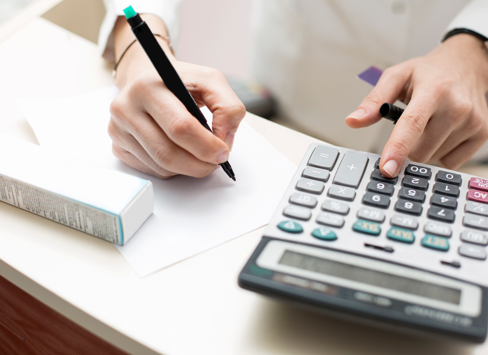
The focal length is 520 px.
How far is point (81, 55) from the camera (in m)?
0.48
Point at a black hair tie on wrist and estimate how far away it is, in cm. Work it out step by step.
Position in the image: (135, 40)
Endpoints: (112, 71), (169, 38)
Apparent span = √((169 - 112)² + (71 - 38)²) = 66 px
Physical span ≈ 5.7 cm
Distance = focal length × physical span / apparent span = 520 × 5.7 / 66 = 44.9 cm
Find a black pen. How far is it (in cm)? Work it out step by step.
Position in the image: (167, 71)
Endpoints: (127, 8), (234, 180)
Apparent span = √((234 - 127)² + (180 - 8)²) = 203 px
Physical span ≈ 11.8 cm
Distance = focal length × physical span / apparent span = 520 × 11.8 / 203 = 30.2 cm
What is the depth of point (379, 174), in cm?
30.9
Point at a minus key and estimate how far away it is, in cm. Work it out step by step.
Position in the image: (316, 174)
Endpoints: (303, 171), (328, 175)
Apparent span = √((328 - 303)² + (175 - 171)²) = 25 px
Physical span ≈ 1.5 cm
Distance = focal length × physical span / apparent span = 520 × 1.5 / 25 = 31.2 cm
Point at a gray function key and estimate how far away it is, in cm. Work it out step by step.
Position in the image: (351, 169)
Endpoints: (341, 184), (361, 154)
Apparent span = √((361 - 341)² + (184 - 154)²) = 36 px
Physical span ≈ 2.2 cm
Distance = focal length × physical span / apparent span = 520 × 2.2 / 36 = 31.8 cm
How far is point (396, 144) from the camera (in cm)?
32.1
